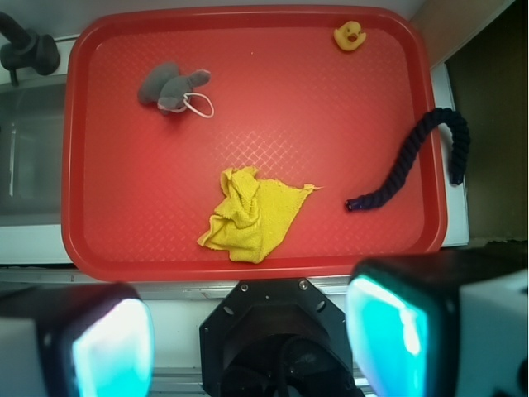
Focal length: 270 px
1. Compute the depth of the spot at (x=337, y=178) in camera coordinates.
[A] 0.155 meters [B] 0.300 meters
B
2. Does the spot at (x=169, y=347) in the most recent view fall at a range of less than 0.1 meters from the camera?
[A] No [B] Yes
A
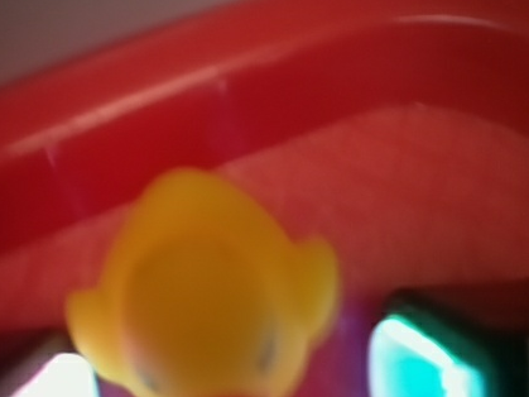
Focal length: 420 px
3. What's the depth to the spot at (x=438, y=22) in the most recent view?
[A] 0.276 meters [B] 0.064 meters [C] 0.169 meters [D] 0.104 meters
B
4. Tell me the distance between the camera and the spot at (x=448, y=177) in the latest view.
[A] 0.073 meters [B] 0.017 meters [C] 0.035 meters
A
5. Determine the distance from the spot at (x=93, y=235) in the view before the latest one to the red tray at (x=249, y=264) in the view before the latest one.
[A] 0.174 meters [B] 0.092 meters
A
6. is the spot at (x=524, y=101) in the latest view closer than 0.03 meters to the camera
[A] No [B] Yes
A
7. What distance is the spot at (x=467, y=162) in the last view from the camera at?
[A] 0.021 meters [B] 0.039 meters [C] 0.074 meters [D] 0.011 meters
C
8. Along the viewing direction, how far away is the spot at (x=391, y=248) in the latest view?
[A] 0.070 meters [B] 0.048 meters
A
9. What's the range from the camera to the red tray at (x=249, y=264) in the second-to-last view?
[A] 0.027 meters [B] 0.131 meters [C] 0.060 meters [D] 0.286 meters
D
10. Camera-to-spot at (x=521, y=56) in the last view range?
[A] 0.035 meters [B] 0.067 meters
B
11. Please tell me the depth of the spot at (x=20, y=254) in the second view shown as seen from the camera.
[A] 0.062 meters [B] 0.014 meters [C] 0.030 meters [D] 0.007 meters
A
